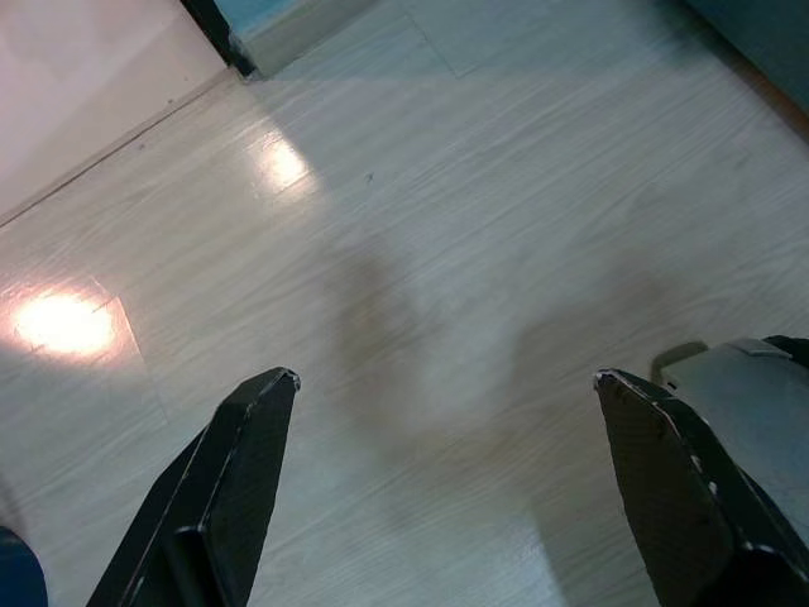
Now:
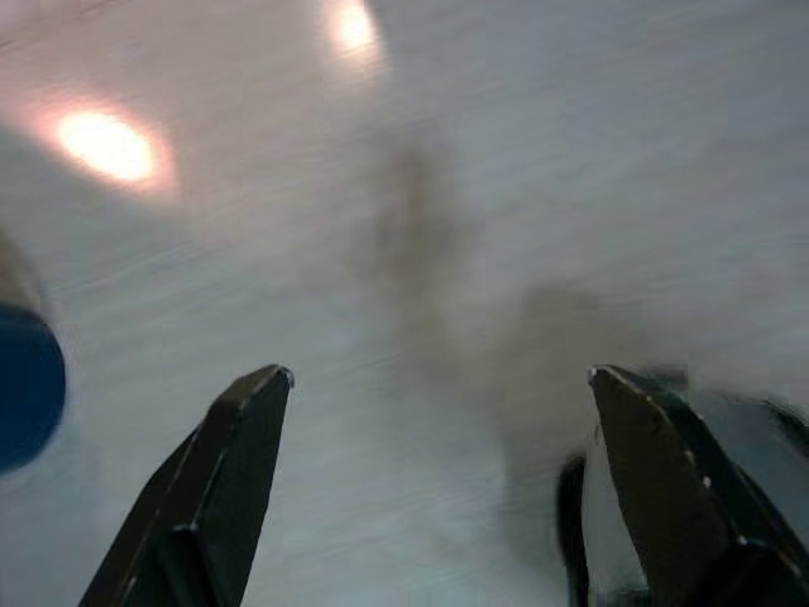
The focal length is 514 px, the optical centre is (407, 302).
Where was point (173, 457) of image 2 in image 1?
on the gripper
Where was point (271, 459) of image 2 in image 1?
on the gripper
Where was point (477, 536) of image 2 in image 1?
out of view
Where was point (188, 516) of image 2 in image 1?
on the gripper
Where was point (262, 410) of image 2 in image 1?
on the gripper
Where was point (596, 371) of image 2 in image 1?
on the gripper
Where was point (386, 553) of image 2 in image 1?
out of view
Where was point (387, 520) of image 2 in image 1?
out of view
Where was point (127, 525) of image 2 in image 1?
on the gripper
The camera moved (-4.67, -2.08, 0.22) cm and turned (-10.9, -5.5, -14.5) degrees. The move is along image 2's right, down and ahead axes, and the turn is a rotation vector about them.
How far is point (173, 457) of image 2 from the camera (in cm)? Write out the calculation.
Same point in image 1: it moves with the camera, so can't triangulate
Depth ~ 7.4 cm
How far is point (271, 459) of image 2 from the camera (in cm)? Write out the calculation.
Same point in image 1: it moves with the camera, so can't triangulate
Depth ~ 9.9 cm
